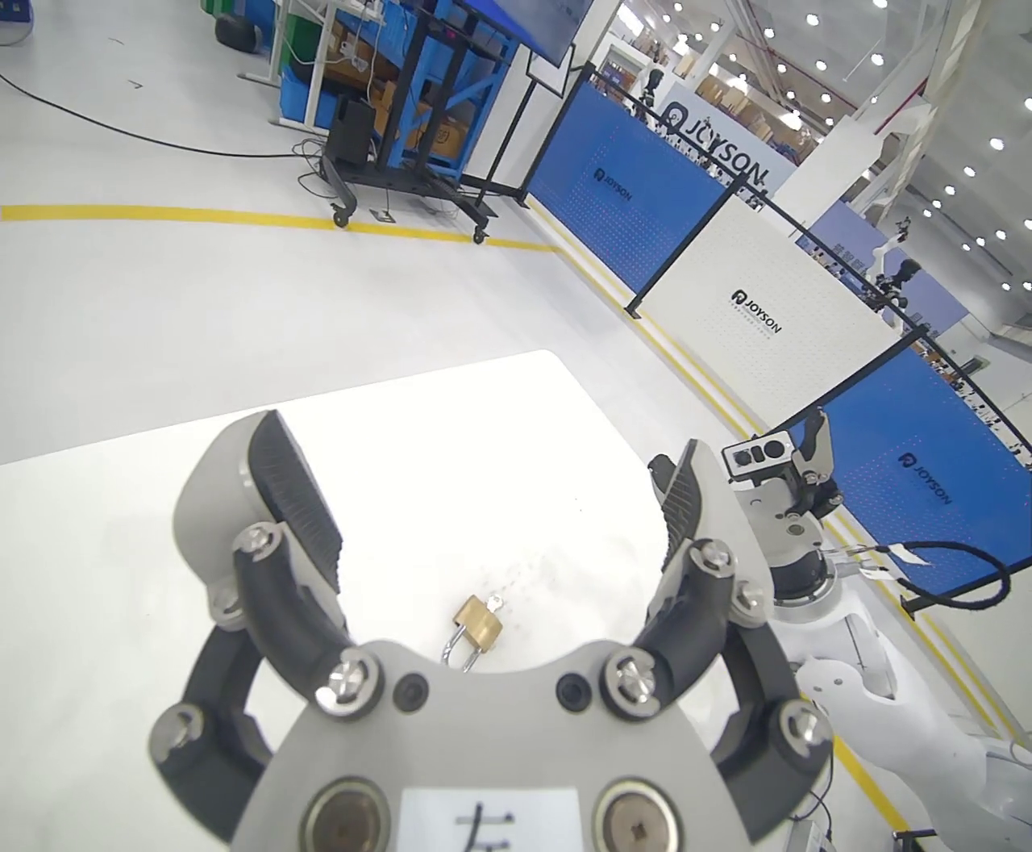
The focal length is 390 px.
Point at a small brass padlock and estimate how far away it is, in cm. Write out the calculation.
Position in the image: (474, 620)
Endpoints: (456, 625), (497, 638)
Size in the image = √((497 − 456)² + (638 − 625)²) = 43 px
True size ≈ 4.4 cm
Distance = focal length × true size / size in the image = 390 × 4.4 / 43 = 39.9 cm
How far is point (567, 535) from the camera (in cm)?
52.3
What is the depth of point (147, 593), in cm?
27.8
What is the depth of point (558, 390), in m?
0.717
